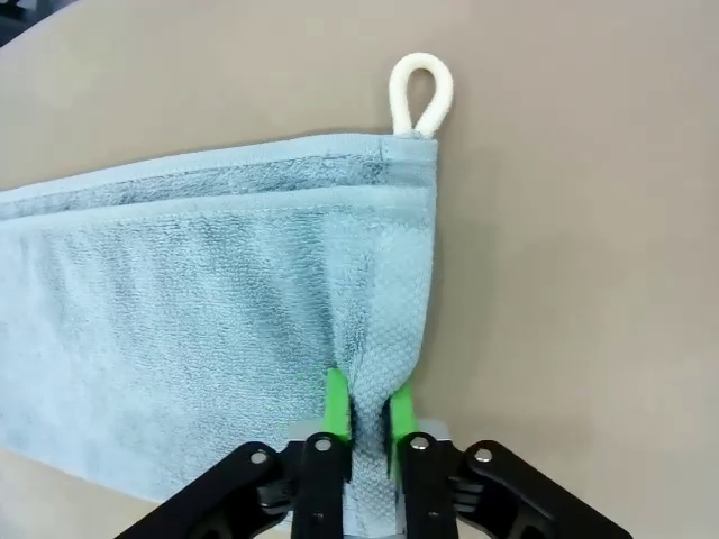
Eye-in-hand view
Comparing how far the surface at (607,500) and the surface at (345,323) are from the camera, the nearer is the surface at (345,323).
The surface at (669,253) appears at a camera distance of 130 millimetres.
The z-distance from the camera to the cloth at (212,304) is 143 millimetres.
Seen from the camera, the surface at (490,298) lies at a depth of 145 millimetres.
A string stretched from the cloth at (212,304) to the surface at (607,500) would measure 212 millimetres.
